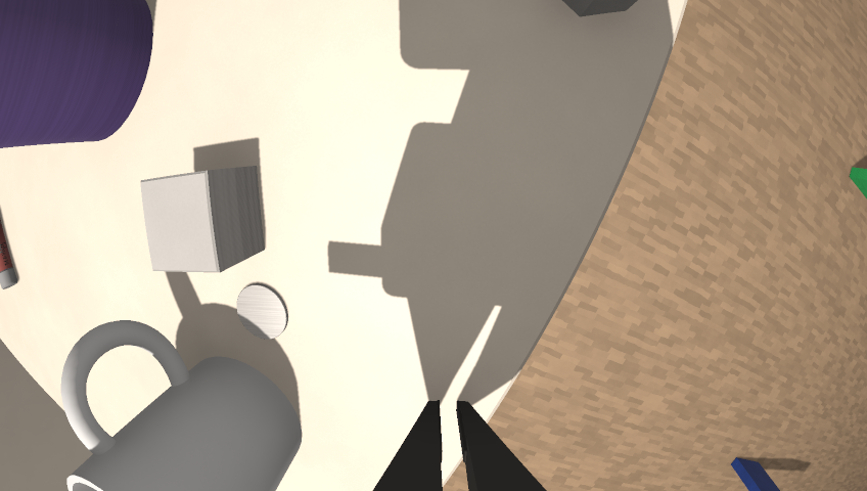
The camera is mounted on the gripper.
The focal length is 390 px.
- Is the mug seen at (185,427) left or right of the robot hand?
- Left.
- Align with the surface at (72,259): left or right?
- Left.
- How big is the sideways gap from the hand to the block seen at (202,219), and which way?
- 8 cm left.
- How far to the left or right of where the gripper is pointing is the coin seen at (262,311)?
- 7 cm left.
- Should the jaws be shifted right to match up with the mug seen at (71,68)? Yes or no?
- No.
